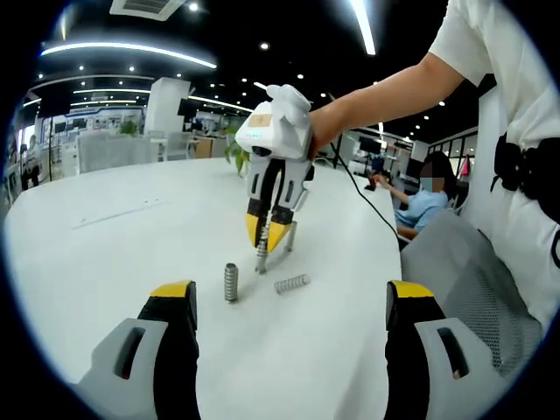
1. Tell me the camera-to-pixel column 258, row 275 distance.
Pixel column 258, row 275 sits about 26.6 centimeters away.
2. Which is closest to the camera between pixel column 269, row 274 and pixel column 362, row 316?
It looks like pixel column 362, row 316 is nearer.
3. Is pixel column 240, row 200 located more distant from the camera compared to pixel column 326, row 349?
yes
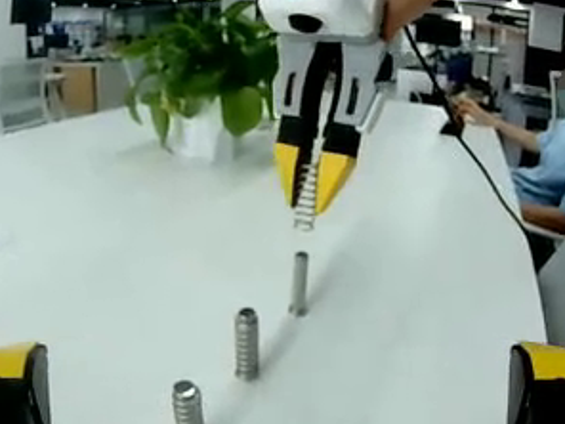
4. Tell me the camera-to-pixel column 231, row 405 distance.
Pixel column 231, row 405 sits about 25.0 centimeters away.
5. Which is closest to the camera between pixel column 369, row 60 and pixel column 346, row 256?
It looks like pixel column 369, row 60 is nearer.
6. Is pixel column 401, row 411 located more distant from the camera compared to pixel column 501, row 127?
no
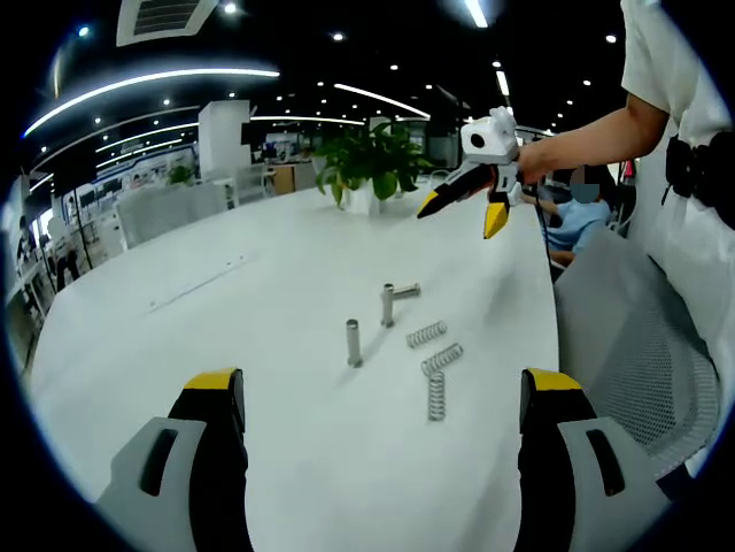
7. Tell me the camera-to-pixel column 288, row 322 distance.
Pixel column 288, row 322 sits about 30.9 centimeters away.
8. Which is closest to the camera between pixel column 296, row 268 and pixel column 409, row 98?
It looks like pixel column 296, row 268 is nearer.
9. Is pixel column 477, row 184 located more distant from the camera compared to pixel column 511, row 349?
yes
